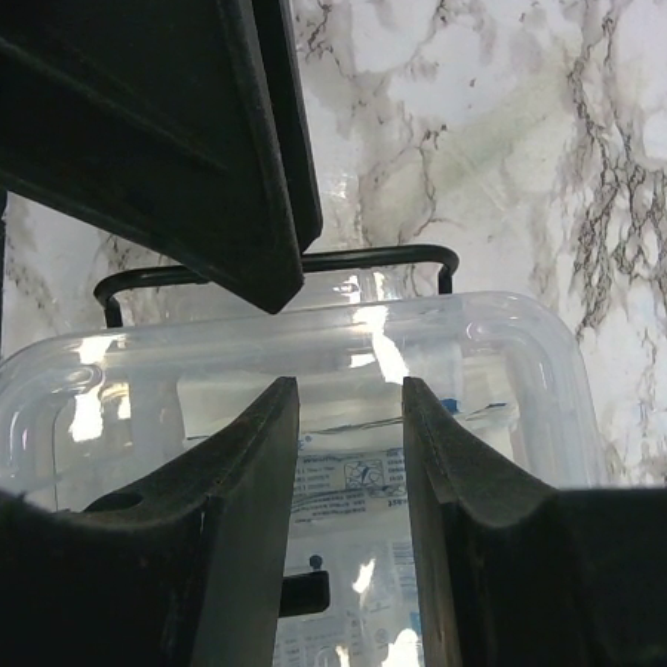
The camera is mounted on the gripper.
* **the lid seen at (79, 415) lateral side:** Left.
* **the lid seen at (79, 415) camera depth:** 14.7cm.
